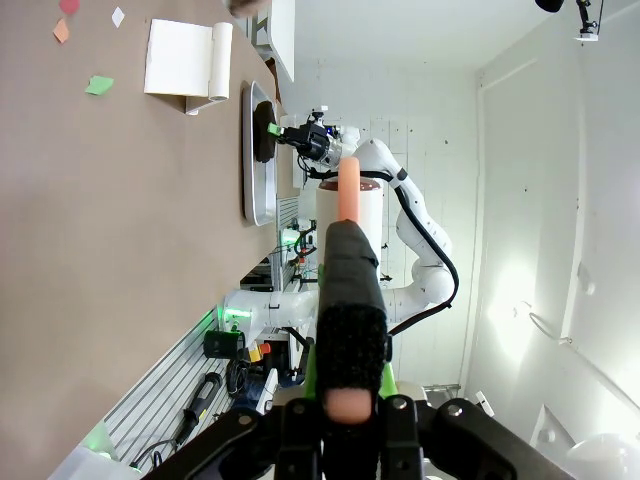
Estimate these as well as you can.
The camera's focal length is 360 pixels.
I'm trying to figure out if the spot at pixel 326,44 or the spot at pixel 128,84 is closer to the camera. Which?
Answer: The spot at pixel 128,84 is nearer.
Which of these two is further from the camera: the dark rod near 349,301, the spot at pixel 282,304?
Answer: My answer is the spot at pixel 282,304.
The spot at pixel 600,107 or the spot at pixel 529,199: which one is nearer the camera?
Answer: Should be the spot at pixel 600,107.
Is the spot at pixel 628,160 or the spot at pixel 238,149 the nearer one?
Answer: The nearer one is the spot at pixel 238,149.
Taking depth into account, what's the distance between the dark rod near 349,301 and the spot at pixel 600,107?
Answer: Estimated: 254 cm.
